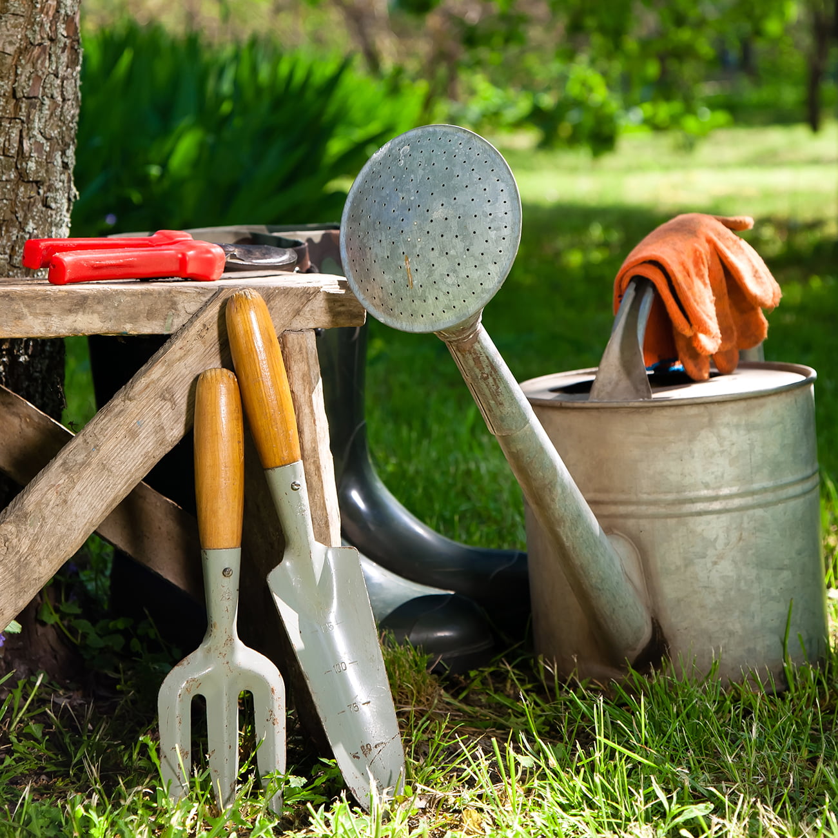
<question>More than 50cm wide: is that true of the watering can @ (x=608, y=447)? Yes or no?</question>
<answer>No</answer>
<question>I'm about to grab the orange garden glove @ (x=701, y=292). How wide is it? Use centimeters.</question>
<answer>Roughly 11.6cm.</answer>
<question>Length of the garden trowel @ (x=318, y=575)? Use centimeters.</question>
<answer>Approximately 32.0cm.</answer>
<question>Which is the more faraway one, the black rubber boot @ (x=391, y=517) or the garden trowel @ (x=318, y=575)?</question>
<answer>The black rubber boot is further away.</answer>
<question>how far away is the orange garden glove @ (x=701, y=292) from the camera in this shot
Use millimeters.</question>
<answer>About 1071mm.</answer>
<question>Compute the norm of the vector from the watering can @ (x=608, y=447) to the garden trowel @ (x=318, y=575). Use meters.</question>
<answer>Close to 0.228m.</answer>
